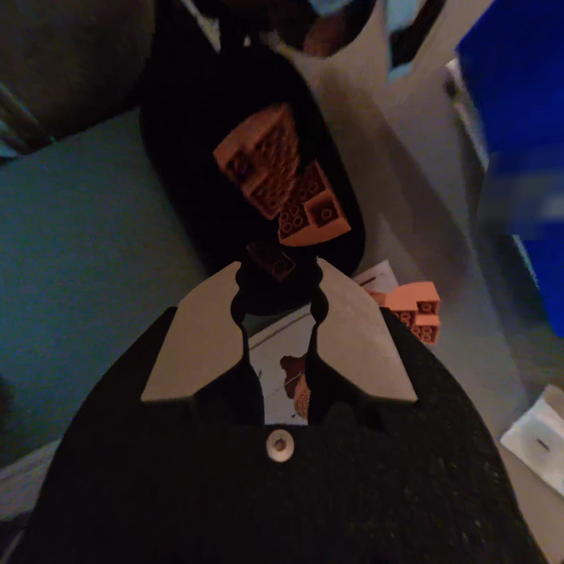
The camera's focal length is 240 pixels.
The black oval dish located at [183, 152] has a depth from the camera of 16.0 cm.
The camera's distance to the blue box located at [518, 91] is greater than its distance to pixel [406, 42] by 9.0 cm.
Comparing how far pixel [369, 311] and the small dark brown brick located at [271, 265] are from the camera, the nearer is pixel [369, 311].
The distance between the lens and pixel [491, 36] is 16.4 cm.
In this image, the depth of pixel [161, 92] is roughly 15.6 cm.
